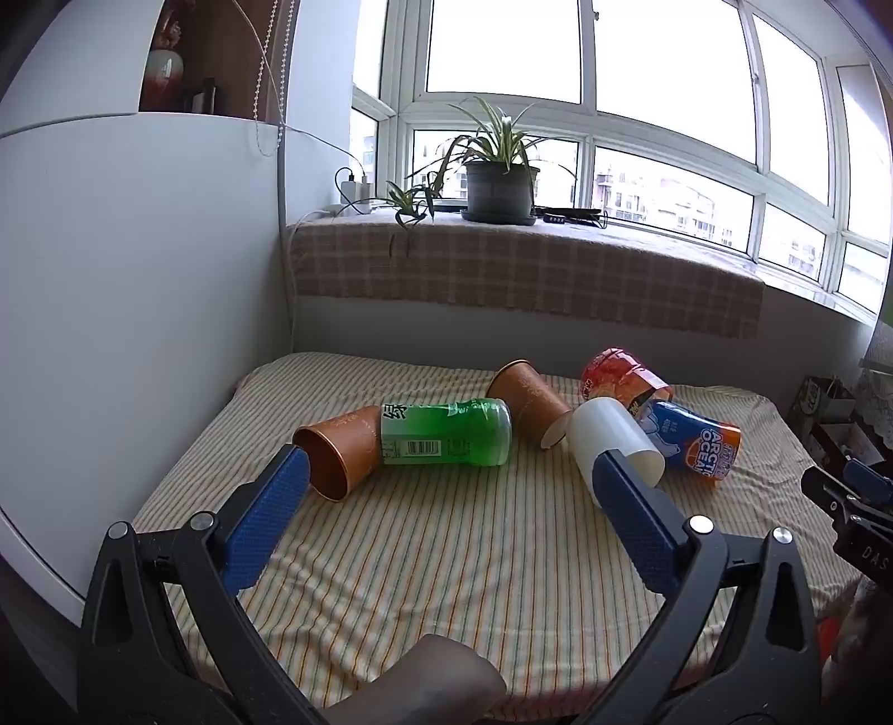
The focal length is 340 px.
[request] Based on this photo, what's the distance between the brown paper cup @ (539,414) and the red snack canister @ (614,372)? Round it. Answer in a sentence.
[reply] The brown paper cup @ (539,414) and the red snack canister @ (614,372) are 0.11 m apart.
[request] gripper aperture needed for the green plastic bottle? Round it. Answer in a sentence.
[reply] For the green plastic bottle, the width is 0.05 m.
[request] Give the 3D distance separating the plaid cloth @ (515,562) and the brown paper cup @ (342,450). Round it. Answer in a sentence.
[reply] A string stretched from the plaid cloth @ (515,562) to the brown paper cup @ (342,450) would measure 0.16 m.
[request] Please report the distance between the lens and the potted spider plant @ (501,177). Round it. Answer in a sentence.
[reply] From the look of it, the potted spider plant @ (501,177) is 0.55 m from the camera.
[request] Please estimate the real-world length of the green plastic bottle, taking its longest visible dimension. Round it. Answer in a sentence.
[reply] Taking its longest dimension, the green plastic bottle measures about 0.11 m.
